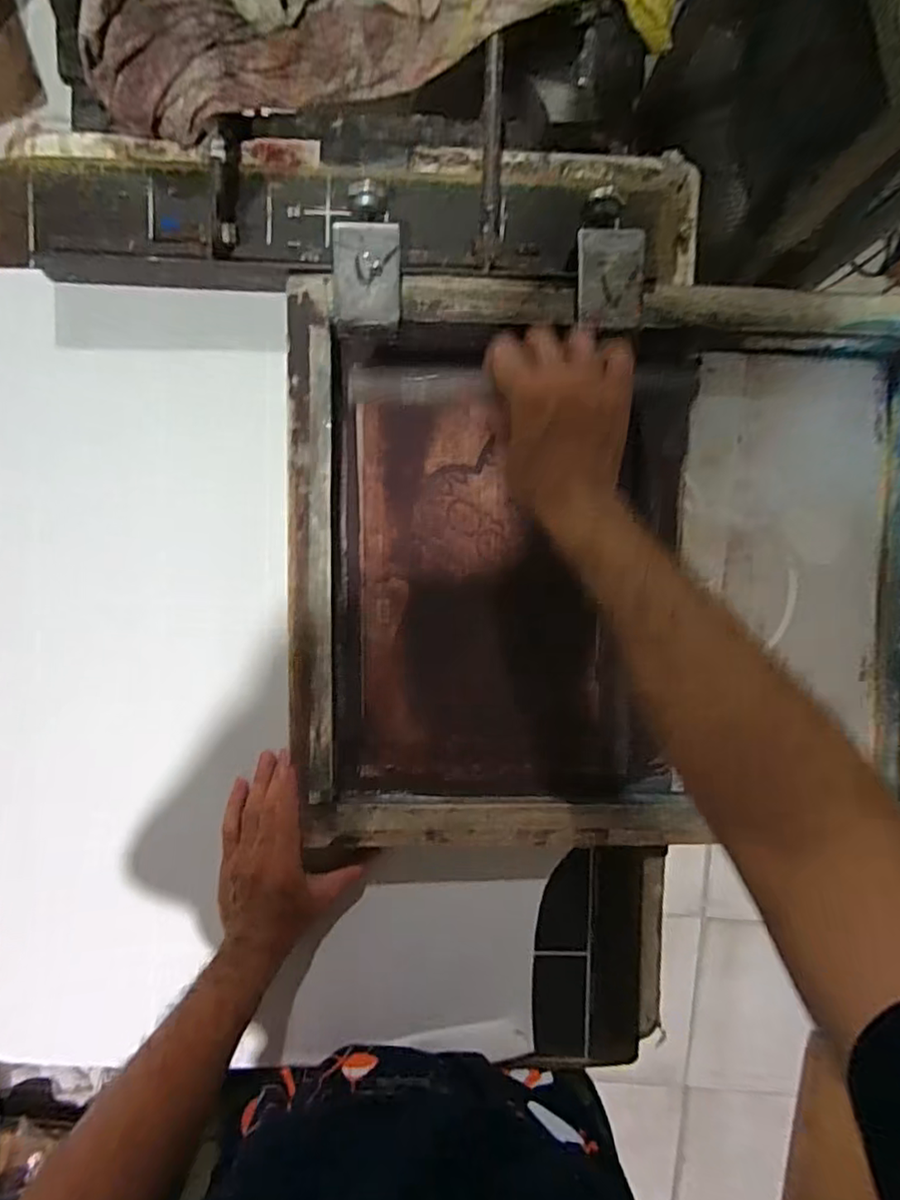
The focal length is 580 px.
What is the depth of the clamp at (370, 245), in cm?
45.8
